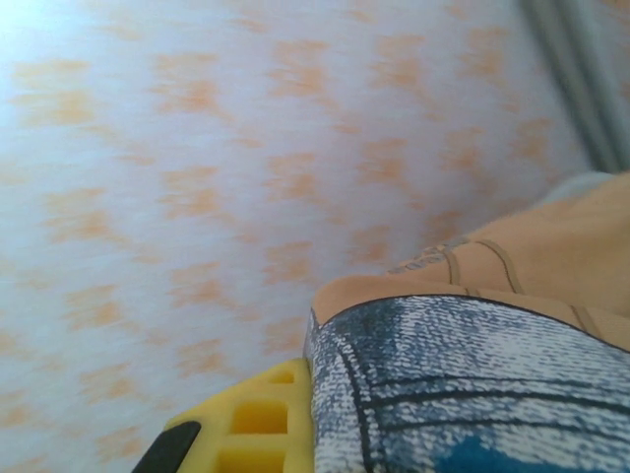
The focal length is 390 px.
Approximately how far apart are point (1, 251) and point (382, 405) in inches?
14.32

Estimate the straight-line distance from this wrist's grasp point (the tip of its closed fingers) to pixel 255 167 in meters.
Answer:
0.280

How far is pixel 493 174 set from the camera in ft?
1.451

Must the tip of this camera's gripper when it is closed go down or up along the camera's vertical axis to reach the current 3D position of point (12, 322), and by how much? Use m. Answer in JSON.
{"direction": "down", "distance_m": 0.044}

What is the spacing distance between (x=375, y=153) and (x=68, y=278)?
305 millimetres

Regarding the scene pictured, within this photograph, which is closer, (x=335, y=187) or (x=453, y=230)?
(x=335, y=187)

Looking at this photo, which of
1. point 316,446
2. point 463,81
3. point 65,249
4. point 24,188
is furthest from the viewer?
point 463,81

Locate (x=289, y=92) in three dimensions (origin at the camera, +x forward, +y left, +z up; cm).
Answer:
(33.1, 2.5, 12.2)

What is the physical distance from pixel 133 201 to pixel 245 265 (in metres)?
0.121

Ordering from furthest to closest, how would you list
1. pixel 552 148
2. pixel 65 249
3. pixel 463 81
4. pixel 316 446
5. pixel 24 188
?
pixel 552 148 → pixel 463 81 → pixel 65 249 → pixel 24 188 → pixel 316 446

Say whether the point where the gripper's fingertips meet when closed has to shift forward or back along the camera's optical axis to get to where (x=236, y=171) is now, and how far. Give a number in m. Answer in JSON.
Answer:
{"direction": "forward", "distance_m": 0.253}

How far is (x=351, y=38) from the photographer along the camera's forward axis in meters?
0.329

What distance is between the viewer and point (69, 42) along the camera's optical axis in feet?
0.874

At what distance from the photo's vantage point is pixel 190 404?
0.440 metres

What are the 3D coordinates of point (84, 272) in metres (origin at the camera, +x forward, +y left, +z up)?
(0.339, 0.208, -0.035)

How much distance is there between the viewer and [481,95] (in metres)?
0.394

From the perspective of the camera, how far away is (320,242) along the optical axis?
1.334 feet

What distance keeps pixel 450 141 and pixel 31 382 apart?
481 mm

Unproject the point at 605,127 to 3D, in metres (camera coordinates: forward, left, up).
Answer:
(0.426, -0.321, 0.118)

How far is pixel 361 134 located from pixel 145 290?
0.255m

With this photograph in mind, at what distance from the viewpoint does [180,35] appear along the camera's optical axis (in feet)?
0.941

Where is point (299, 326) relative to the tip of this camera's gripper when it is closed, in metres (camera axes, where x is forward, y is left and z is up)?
(0.350, 0.023, -0.072)

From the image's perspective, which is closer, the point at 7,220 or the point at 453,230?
the point at 7,220

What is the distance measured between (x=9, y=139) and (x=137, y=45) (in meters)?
0.116

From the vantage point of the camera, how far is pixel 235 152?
338 millimetres

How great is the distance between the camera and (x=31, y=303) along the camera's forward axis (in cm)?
33.5

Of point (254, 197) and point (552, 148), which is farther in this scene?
point (552, 148)
